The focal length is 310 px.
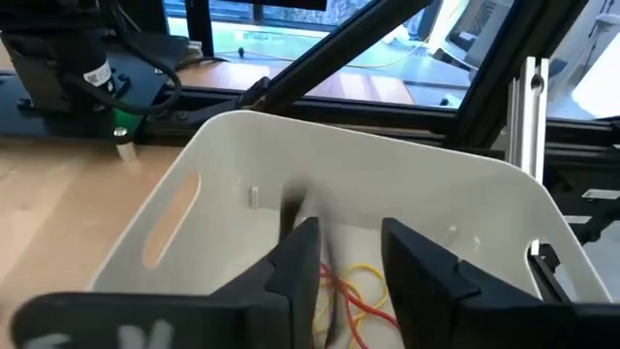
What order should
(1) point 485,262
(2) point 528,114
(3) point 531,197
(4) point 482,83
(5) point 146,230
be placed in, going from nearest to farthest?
(5) point 146,230 < (3) point 531,197 < (1) point 485,262 < (2) point 528,114 < (4) point 482,83

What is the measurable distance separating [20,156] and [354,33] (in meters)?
0.28

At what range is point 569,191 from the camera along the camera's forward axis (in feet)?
1.11

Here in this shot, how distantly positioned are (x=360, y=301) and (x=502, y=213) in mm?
102

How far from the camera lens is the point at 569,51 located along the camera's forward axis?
1317 mm

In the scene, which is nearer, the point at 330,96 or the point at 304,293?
the point at 304,293

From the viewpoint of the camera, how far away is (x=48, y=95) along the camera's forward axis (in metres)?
0.24

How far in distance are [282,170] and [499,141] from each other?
0.699 feet

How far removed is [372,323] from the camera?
187 mm

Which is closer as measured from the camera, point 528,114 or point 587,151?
point 528,114

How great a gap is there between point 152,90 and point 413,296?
29.8 cm

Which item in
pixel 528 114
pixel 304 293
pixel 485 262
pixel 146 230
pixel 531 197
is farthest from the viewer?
pixel 528 114

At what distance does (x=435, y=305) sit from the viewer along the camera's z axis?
66 millimetres

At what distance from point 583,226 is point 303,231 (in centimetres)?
44.2

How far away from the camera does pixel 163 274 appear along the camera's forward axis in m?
0.15

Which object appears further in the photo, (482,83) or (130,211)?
(482,83)

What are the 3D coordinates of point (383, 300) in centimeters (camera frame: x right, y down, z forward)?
(4.4, 7.7, 19.7)

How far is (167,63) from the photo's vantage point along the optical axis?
13.36 inches

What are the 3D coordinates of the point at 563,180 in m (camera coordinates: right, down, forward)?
(0.266, 0.003, 0.329)

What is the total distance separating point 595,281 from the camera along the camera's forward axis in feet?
0.45

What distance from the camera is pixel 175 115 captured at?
27.8cm

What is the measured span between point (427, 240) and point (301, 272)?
0.04m

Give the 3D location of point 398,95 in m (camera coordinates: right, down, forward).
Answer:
(0.111, -0.106, 0.404)
